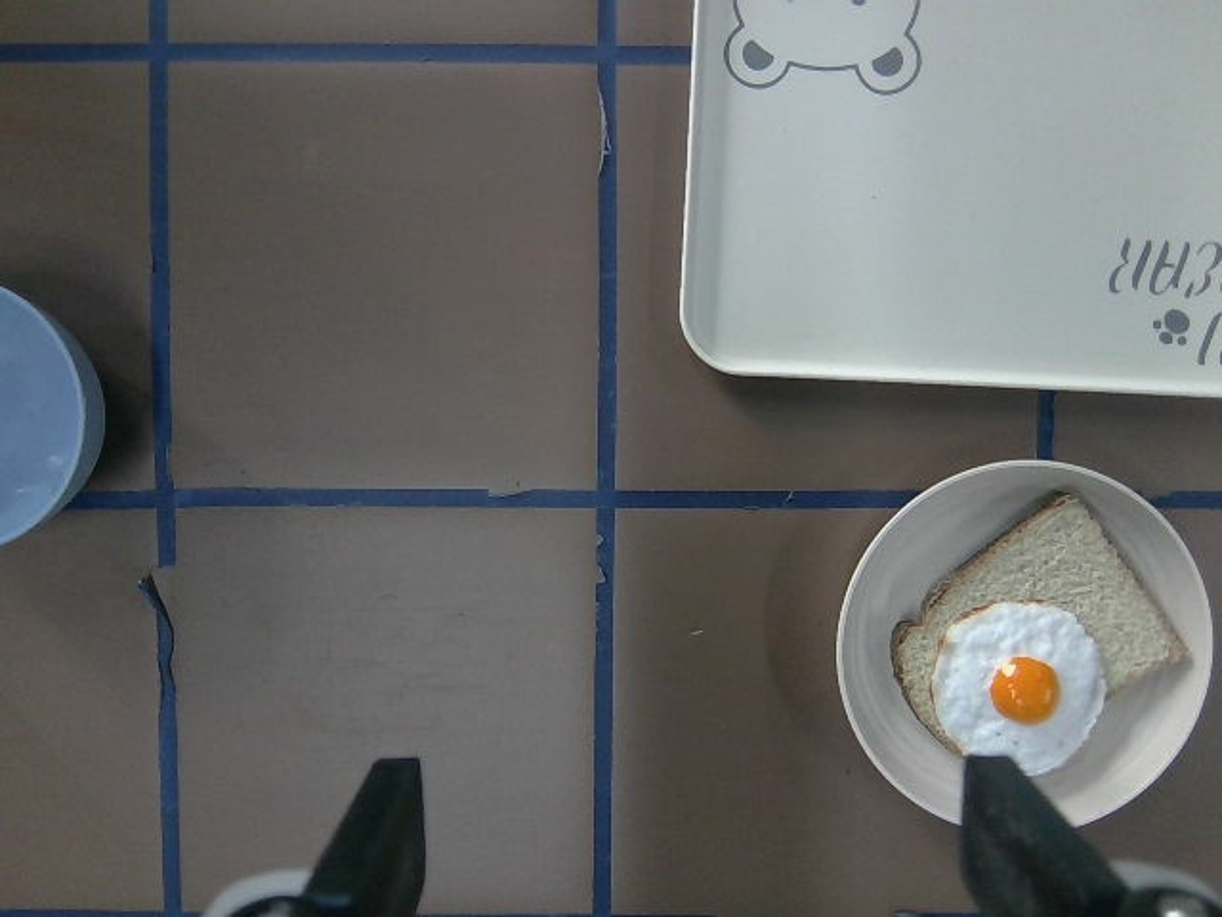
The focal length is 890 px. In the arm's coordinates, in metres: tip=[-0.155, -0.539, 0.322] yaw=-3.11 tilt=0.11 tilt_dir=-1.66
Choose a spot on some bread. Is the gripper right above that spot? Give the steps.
Bread: pixel (1054, 558)
Going straight down, the gripper lands at: (636, 565)
Error right in the image ~ 0.219 m
Error up in the image ~ 0.001 m
Image right, in the arm's axes = (cos(yaw), sin(yaw)) = (cos(-3.11), sin(-3.11)) = (-1.000, -0.032)
Image up, in the arm's axes = (-sin(yaw), cos(yaw)) = (0.032, -1.000)
Move = error right * image right + error up * image up = 0.219 * (-1.000, -0.032) + 0.001 * (0.032, -1.000) = (-0.219, -0.008) m
Goal = tip + move = (-0.155, -0.539) + (-0.219, -0.008) = (-0.374, -0.547) m
Distance to move = sqrt((-0.219)**2 + (-0.008)**2) = 0.219 m
Lined up (within 0.02 m)? 0.219 >= 0.02, so no
